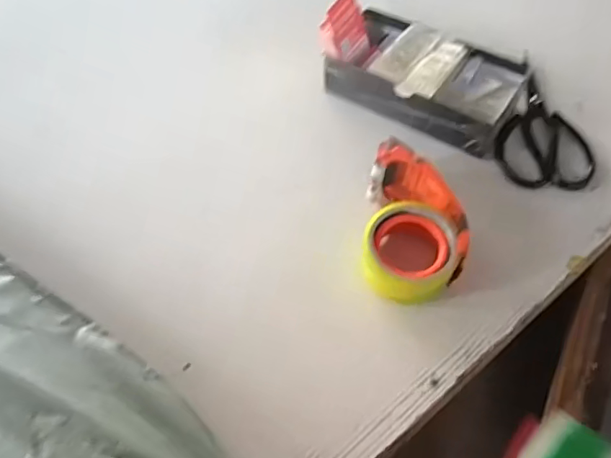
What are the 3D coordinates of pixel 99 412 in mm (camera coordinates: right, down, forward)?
(-157, 140, 406)

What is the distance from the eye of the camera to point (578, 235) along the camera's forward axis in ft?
1.806

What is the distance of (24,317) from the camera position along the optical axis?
0.475 meters

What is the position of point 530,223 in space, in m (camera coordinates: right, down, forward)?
(0.238, -0.006, 0.562)

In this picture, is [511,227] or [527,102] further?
[527,102]

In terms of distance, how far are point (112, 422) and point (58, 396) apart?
47 millimetres

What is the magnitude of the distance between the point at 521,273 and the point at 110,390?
39.6 cm

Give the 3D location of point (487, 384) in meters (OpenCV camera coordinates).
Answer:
(0.360, 0.307, 1.049)

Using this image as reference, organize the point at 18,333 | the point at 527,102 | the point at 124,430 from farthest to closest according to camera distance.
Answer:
the point at 527,102
the point at 18,333
the point at 124,430

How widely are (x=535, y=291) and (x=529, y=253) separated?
1.71 inches

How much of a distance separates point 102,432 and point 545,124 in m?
0.561

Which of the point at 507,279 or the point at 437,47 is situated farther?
the point at 437,47

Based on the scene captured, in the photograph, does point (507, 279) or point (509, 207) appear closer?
point (507, 279)

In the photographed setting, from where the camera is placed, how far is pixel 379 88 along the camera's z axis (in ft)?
2.003

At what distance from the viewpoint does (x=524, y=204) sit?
0.576m

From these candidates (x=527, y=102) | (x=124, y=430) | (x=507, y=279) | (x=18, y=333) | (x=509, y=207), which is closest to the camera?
(x=124, y=430)

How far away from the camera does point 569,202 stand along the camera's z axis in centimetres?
57.2

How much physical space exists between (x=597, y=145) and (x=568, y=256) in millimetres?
167

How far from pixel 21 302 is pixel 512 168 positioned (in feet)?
1.729

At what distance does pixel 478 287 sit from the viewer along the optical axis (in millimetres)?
524

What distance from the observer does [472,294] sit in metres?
0.521

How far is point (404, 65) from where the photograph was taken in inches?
23.97

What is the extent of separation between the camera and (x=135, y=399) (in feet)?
1.417
